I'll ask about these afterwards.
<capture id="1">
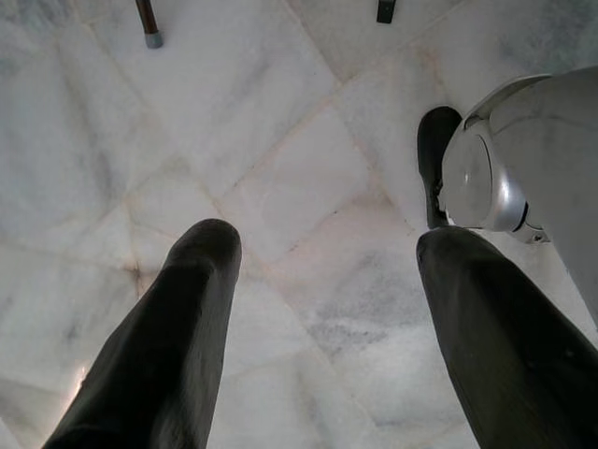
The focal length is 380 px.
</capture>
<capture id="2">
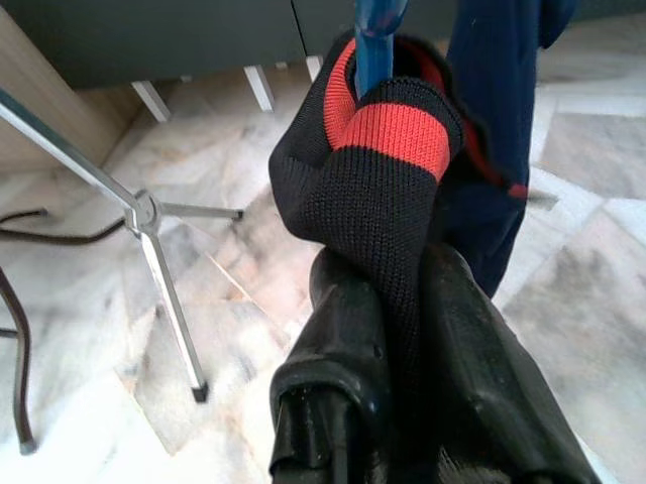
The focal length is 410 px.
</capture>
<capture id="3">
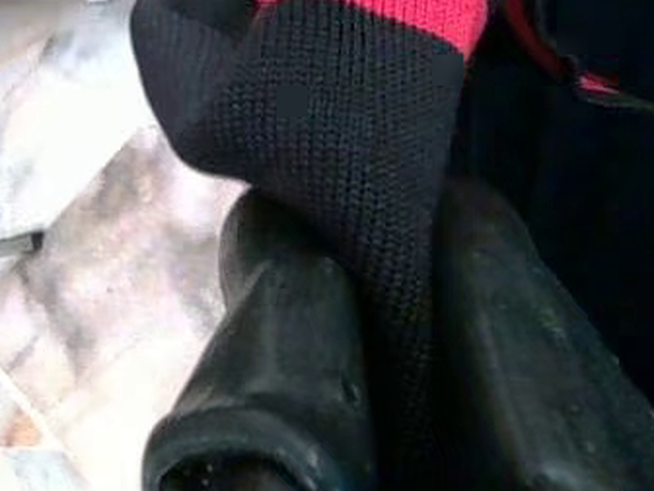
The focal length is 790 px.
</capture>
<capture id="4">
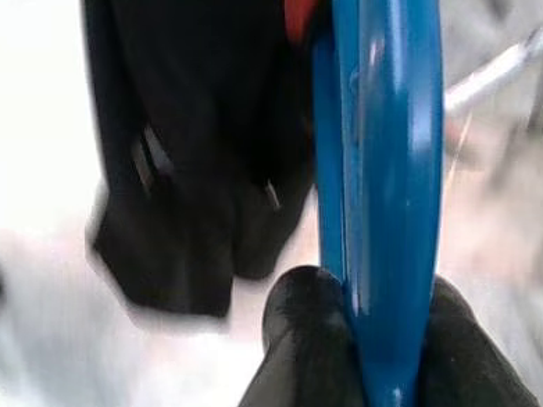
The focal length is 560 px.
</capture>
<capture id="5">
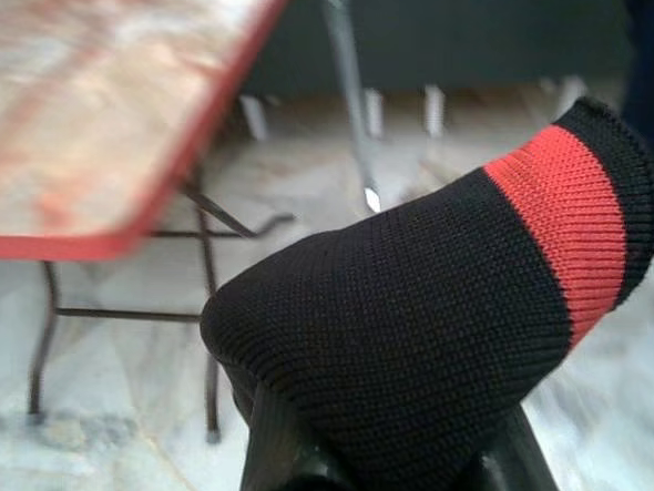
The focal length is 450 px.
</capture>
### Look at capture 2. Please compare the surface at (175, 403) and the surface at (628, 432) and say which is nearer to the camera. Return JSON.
{"estimate": "surface at (628, 432)"}

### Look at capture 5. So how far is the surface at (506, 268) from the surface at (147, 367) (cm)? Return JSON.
{"estimate_cm": 107.6}

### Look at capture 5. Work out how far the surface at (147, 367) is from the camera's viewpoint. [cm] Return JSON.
{"estimate_cm": 100.9}

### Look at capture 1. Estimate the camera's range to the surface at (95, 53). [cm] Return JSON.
{"estimate_cm": 64.0}

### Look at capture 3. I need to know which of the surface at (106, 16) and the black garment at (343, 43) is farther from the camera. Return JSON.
{"estimate": "surface at (106, 16)"}

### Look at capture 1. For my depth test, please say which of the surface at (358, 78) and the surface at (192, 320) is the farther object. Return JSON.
{"estimate": "surface at (358, 78)"}

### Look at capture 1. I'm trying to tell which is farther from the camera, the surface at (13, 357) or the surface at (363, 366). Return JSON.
{"estimate": "surface at (13, 357)"}

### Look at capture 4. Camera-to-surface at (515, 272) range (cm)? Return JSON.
{"estimate_cm": 91.5}

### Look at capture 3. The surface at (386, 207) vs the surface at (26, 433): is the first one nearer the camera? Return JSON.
{"estimate": true}

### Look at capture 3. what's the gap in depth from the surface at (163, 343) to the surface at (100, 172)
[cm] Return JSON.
{"estimate_cm": 13.0}

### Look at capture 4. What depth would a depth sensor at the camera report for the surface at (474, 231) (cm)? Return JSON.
{"estimate_cm": 92.0}

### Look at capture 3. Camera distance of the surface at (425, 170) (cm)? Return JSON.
{"estimate_cm": 6.9}

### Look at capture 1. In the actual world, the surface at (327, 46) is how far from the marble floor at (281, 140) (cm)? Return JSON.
{"estimate_cm": 15.9}

